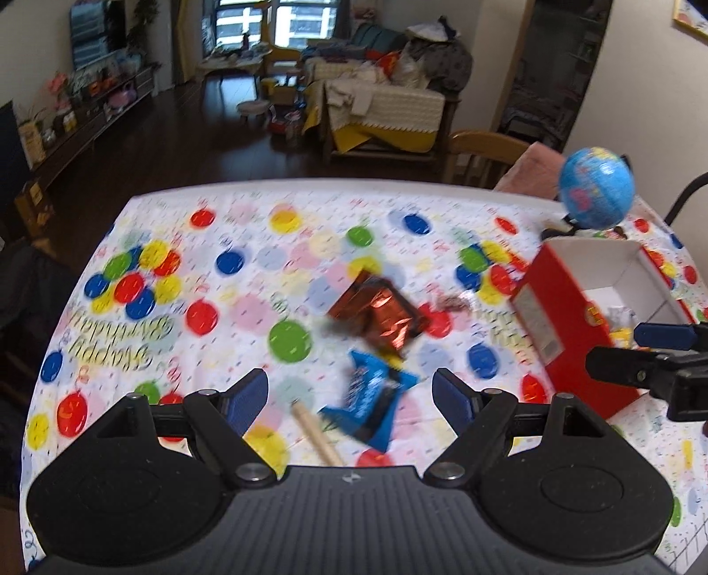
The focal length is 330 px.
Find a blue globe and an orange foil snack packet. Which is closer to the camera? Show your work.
Blue globe: at (596, 184), depth ≈ 37.2 cm
Orange foil snack packet: at (375, 310), depth ≈ 32.4 cm
Depths: 32.4 < 37.2
Closer to the camera: orange foil snack packet
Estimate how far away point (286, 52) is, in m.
3.413
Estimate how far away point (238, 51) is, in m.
2.687
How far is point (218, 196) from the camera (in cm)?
49.6
